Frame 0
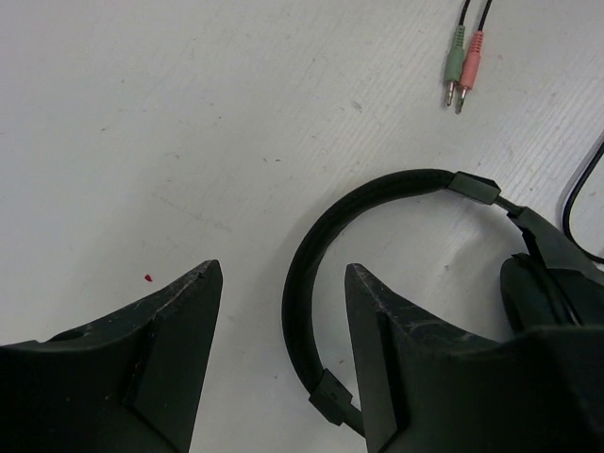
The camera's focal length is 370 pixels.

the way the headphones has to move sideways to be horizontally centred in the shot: left.
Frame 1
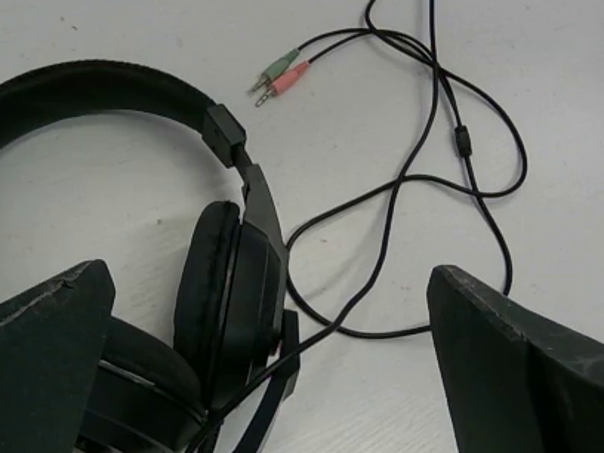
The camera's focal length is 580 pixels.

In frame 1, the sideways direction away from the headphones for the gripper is right.
